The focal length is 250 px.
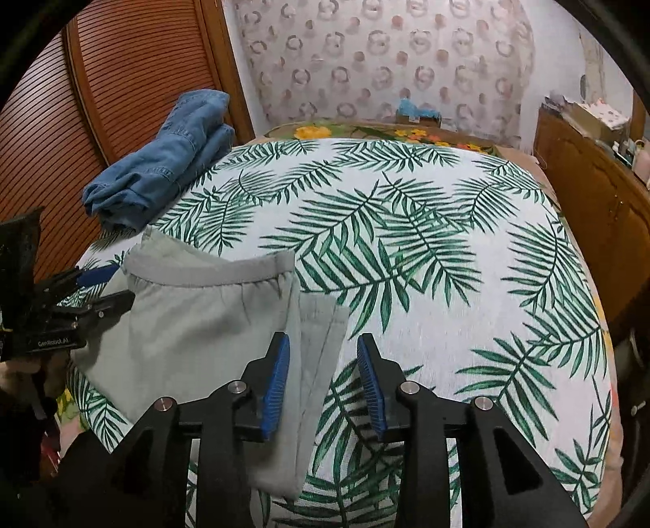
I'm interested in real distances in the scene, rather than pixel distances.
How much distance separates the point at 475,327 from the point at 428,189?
0.17m

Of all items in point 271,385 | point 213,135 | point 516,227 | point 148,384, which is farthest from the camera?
point 213,135

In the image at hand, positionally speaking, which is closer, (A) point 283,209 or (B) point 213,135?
(A) point 283,209

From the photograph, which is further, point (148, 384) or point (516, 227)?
point (516, 227)

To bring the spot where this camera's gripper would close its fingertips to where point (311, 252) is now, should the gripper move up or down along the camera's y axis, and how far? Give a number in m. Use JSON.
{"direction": "up", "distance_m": 0.060}

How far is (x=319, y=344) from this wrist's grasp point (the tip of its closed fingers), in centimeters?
2.2

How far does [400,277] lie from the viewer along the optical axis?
0.18 metres

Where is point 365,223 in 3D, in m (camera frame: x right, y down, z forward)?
(0.039, -0.051, 0.222)

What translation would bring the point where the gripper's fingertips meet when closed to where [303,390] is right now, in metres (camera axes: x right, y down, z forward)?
(-0.011, 0.023, 0.004)

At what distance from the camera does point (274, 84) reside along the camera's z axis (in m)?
1.64

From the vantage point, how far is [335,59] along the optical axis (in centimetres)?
138.2

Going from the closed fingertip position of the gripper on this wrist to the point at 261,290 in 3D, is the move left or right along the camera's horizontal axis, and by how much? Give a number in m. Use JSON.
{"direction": "left", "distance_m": 0.042}

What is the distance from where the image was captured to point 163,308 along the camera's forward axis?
0.17 meters

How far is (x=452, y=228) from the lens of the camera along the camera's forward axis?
0.20m

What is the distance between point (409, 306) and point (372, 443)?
3.53 inches

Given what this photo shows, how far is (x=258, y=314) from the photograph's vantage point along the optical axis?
163 millimetres

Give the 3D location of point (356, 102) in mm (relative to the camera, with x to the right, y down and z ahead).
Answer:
(273, -1387, 1641)

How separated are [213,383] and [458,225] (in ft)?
0.76

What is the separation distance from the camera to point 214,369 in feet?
0.47

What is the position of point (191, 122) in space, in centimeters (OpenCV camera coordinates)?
(-20.5, -25.1, 31.5)

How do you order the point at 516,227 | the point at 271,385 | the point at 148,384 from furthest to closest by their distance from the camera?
the point at 516,227 > the point at 148,384 > the point at 271,385

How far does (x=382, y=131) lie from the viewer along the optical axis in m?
1.16

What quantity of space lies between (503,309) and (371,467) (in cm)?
13.4

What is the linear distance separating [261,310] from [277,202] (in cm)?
14.7

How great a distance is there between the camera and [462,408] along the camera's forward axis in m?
0.07

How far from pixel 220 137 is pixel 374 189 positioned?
302 millimetres

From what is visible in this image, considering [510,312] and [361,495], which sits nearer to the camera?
[361,495]
